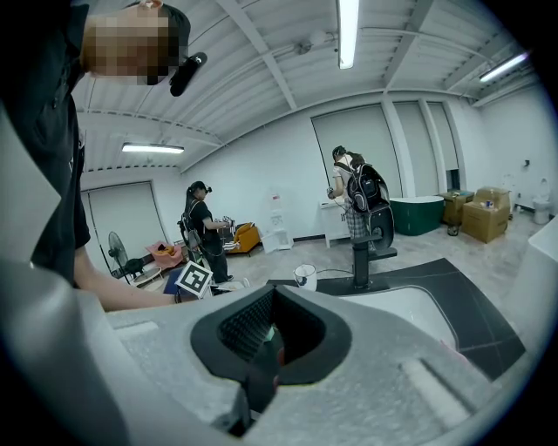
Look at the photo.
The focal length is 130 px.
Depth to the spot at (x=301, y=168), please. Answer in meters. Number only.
2.53
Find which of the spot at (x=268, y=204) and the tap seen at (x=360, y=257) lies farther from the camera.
spot at (x=268, y=204)
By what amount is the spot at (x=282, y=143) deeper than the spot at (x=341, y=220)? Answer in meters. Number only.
0.45
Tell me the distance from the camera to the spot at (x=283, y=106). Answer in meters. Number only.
2.09
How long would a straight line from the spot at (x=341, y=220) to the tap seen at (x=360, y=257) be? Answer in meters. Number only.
1.87
